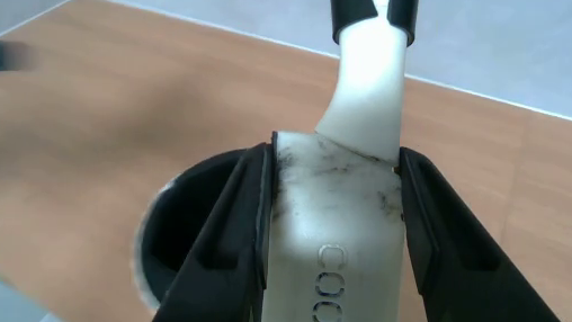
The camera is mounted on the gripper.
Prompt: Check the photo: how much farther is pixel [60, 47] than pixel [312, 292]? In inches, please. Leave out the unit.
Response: 30.9

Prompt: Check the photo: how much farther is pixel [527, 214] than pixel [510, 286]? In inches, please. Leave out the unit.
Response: 14.8

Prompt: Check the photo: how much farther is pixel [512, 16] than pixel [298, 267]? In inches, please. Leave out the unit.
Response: 15.2

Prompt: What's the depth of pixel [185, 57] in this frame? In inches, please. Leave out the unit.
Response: 31.3

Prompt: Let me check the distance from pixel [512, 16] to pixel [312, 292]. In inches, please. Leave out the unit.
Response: 21.8

